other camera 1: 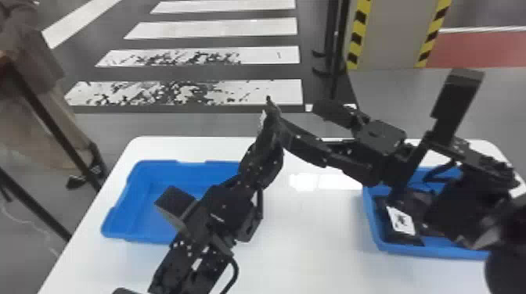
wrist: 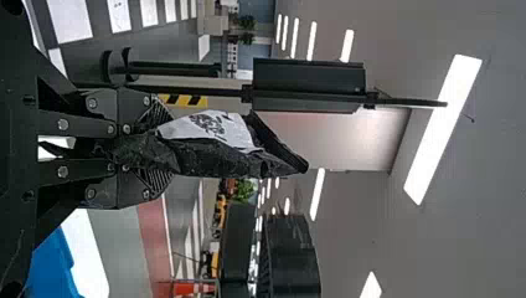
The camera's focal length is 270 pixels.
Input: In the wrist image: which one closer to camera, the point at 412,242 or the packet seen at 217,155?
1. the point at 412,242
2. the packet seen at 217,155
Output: 2.
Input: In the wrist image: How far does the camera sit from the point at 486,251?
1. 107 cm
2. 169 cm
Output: 2.
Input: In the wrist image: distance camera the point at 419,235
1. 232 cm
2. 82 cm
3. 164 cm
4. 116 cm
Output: 1.
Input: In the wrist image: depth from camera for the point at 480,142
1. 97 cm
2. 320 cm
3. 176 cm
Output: 3.
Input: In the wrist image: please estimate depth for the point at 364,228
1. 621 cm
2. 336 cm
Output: 2.
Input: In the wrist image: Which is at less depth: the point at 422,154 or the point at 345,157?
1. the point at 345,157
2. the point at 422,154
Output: 2.
